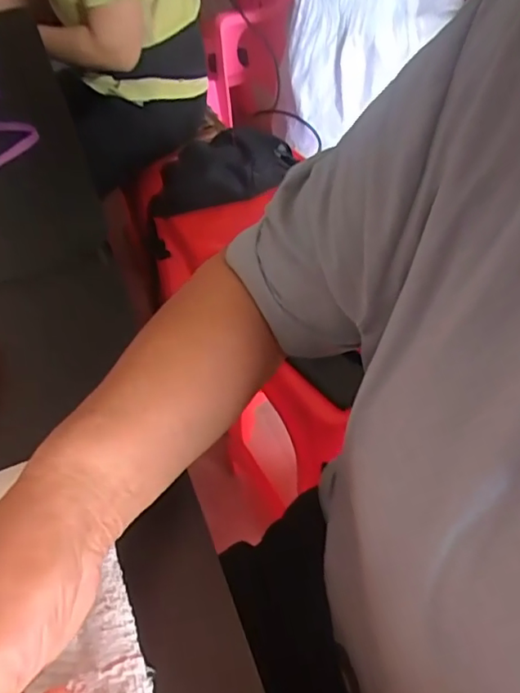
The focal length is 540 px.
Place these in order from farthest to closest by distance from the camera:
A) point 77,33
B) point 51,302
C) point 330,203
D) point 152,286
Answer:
1. point 152,286
2. point 77,33
3. point 51,302
4. point 330,203

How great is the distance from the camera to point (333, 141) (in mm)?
1495

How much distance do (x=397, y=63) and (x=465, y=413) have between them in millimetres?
1460

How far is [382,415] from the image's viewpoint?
27.6 cm

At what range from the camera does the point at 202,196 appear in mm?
968

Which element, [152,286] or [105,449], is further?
[152,286]

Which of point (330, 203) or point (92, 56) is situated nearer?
point (330, 203)

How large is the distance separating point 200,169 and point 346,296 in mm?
731

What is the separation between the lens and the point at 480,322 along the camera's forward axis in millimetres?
220

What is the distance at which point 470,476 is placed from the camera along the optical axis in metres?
0.22

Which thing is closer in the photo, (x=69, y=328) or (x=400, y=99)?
(x=400, y=99)

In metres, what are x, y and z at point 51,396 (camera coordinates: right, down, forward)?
(-0.202, 0.049, 0.525)

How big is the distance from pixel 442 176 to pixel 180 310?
17.4cm

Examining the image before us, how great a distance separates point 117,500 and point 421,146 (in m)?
0.21

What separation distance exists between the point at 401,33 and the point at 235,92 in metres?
0.50

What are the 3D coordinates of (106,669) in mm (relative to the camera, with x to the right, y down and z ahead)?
(-71, 150, 250)

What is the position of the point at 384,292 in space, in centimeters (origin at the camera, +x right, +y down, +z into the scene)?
(6.5, -2.8, 28.2)

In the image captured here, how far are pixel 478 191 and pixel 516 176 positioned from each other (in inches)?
0.60

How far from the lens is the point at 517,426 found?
0.20 meters

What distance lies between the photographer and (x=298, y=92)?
4.668 feet

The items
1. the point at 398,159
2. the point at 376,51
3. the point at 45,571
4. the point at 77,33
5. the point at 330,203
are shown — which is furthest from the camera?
the point at 376,51

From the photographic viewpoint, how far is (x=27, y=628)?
0.603 ft

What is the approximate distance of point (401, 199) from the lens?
251 millimetres
